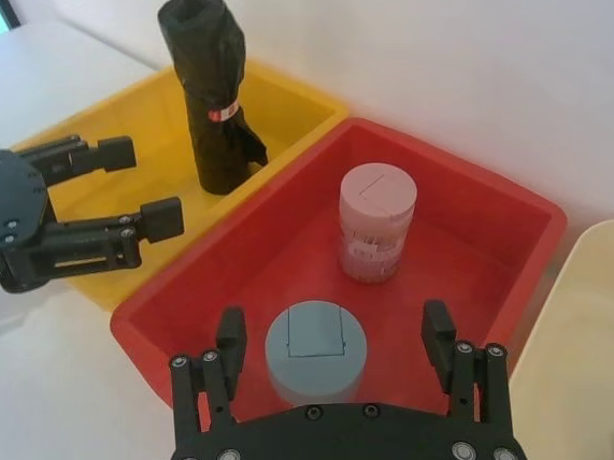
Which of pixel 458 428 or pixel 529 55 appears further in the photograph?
pixel 529 55

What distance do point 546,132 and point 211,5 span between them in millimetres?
236

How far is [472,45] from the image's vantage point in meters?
0.272

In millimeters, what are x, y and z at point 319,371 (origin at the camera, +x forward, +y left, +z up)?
(196, -6, -65)

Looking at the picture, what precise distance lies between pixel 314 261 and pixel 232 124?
0.408 ft

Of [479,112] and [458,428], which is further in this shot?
[479,112]

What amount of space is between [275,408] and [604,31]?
0.290 meters

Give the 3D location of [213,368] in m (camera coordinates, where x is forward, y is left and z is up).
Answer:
(0.144, 0.032, -0.047)

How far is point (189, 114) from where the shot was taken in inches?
12.71

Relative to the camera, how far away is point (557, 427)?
25.7cm

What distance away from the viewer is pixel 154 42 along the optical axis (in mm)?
499

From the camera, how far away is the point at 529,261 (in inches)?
9.90

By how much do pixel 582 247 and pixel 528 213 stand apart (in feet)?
0.129

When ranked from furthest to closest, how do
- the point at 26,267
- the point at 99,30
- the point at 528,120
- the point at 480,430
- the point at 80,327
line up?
1. the point at 99,30
2. the point at 80,327
3. the point at 528,120
4. the point at 26,267
5. the point at 480,430

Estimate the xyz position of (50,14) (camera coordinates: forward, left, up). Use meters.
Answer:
(0.619, 0.377, 0.317)

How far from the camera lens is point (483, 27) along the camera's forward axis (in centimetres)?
26.1

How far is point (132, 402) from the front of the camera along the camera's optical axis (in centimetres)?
27.3

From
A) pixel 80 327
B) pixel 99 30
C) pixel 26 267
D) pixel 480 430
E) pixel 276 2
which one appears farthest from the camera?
pixel 99 30

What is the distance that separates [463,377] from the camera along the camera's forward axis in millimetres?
137

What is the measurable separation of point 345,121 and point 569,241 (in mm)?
193

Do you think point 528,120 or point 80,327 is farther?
point 80,327

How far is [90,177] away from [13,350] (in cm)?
15.5

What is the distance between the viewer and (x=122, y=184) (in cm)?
39.3
